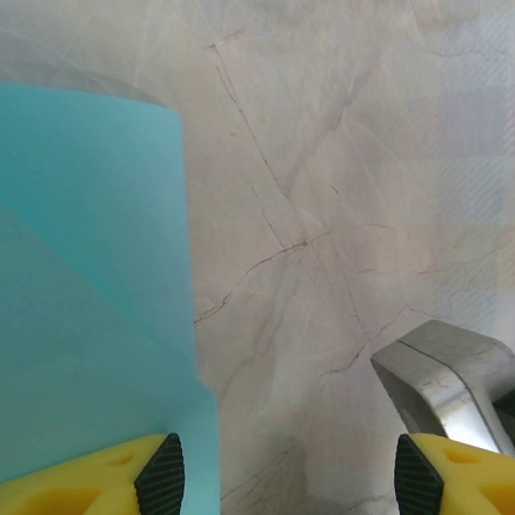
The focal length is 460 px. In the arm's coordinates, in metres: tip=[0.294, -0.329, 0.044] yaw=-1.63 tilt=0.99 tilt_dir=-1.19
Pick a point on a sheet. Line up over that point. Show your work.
Sheet: pixel (33, 306)
Where the gripper would land: (197, 428)
Offset right in the picture ≈ -0.036 m
Offset up in the picture ≈ 0.034 m
Picture right, in the arm's axes = (cos(yaw), sin(yaw)) = (cos(-1.63), sin(-1.63)) = (-0.059, -0.998)
Picture up, in the arm's axes = (-sin(yaw), cos(yaw)) = (0.998, -0.059)
Move = offset right * picture right + offset up * picture up = -0.036 * (-0.059, -0.998) + 0.034 * (0.998, -0.059) = (0.036, 0.034) m
New position = tip + move = (0.294, -0.329) + (0.036, 0.034) = (0.330, -0.295) m
Distance to move = sqrt(0.036^2 + 0.034^2) = 0.050 m
Lined up already (within 0.02 m)? 0.050 >= 0.02, so no
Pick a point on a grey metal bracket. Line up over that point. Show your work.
Grey metal bracket: pixel (443, 381)
Where the gripper would land: (197, 428)
Offset right in the picture ≈ 0.025 m
Offset up in the picture ≈ 0.015 m
Picture right, in the arm's axes = (cos(yaw), sin(yaw)) = (cos(-1.63), sin(-1.63)) = (-0.059, -0.998)
Picture up, in the arm's axes = (-sin(yaw), cos(yaw)) = (0.998, -0.059)
Move = offset right * picture right + offset up * picture up = 0.025 * (-0.059, -0.998) + 0.015 * (0.998, -0.059) = (0.013, -0.026) m
New position = tip + move = (0.294, -0.329) + (0.013, -0.026) = (0.307, -0.355) m
Distance to move = sqrt(0.013^2 + (-0.026)^2) = 0.029 m
Lined up already (within 0.02 m)? 0.029 >= 0.02, so no
